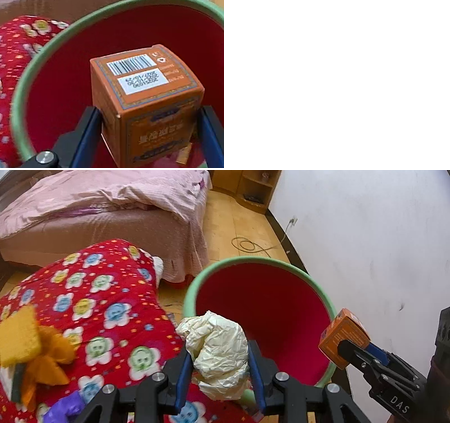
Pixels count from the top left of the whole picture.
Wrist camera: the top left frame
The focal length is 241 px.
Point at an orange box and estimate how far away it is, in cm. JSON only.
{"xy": [147, 104], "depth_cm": 9.7}
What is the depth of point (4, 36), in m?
0.395
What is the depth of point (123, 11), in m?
0.306
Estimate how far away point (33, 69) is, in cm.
25.6
